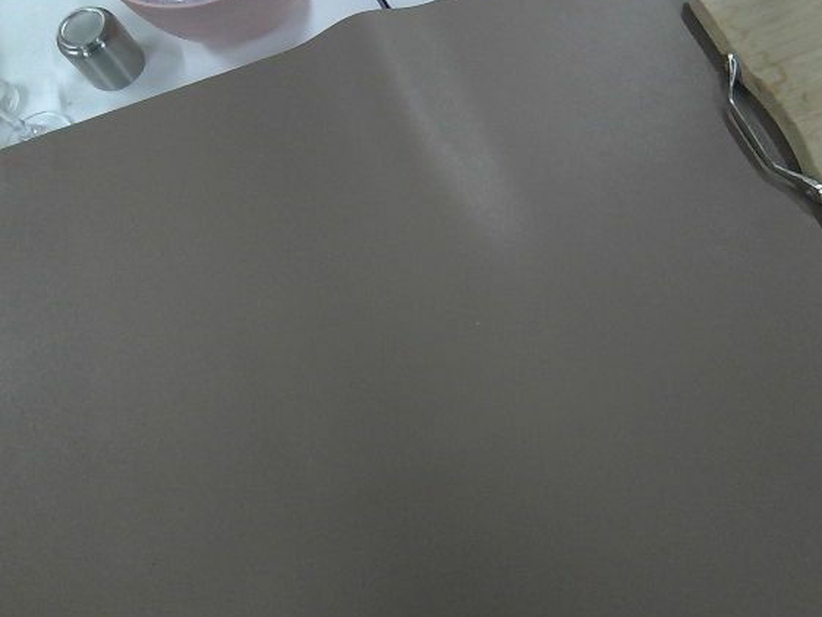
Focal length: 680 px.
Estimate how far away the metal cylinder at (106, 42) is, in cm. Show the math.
Real span ≈ 5.7 cm
Edges: (77, 70), (123, 27)
Span in pixels = √((123 − 77)² + (70 − 27)²) = 63 px
Depth = focal length × real span / span in pixels = 680 × 5.7 / 63 = 61.5 cm
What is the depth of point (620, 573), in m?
0.359
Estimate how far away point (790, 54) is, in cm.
44.2
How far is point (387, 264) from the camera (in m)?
0.437
